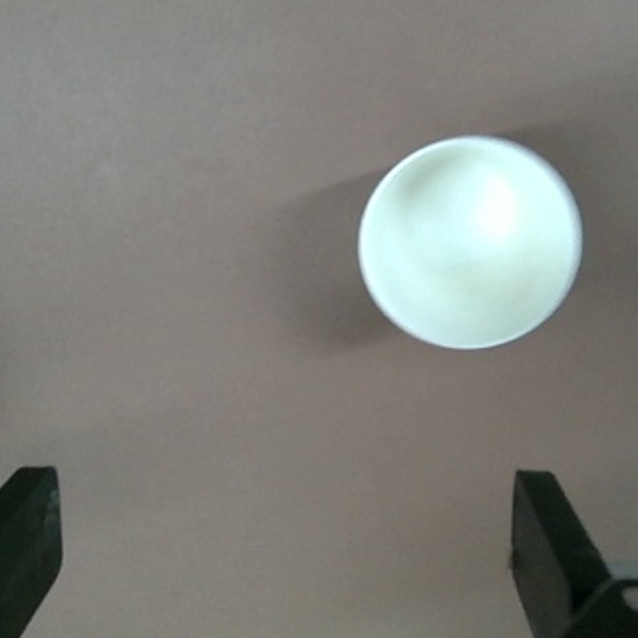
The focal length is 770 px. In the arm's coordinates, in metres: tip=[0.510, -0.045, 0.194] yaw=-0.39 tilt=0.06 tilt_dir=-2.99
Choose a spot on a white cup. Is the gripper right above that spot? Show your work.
White cup: pixel (472, 223)
Where the gripper would land: (334, 301)
Gap right in the image ≈ 0.063 m
Gap up in the image ≈ 0.038 m
Image right, in the arm's axes = (cos(yaw), sin(yaw)) = (cos(-0.39), sin(-0.39)) = (0.925, -0.380)
Image up, in the arm's axes = (-sin(yaw), cos(yaw)) = (0.380, 0.925)
Move = gap right * image right + gap up * image up = 0.063 * (0.925, -0.380) + 0.038 * (0.380, 0.925) = (0.073, 0.011) m
Target = tip + move = (0.510, -0.045) + (0.073, 0.011) = (0.583, -0.034) m
Distance to move = sqrt(0.073^2 + 0.011^2) = 0.074 m
Lined up (within 0.02 m)? 0.074 >= 0.02, so no
